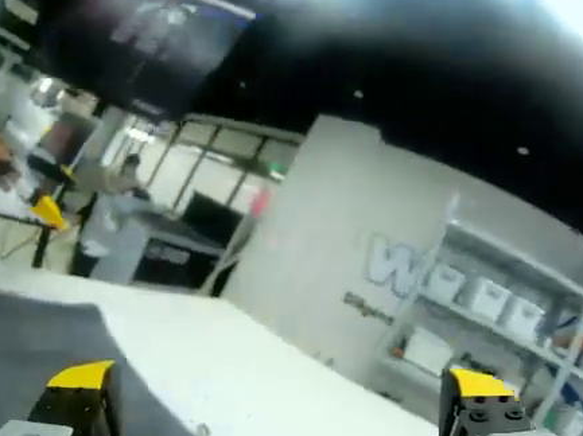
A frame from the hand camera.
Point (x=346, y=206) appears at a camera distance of 9.3 feet.
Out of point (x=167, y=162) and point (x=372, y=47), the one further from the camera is point (x=167, y=162).
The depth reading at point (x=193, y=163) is 15.3 feet.
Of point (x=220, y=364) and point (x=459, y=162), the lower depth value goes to point (x=220, y=364).
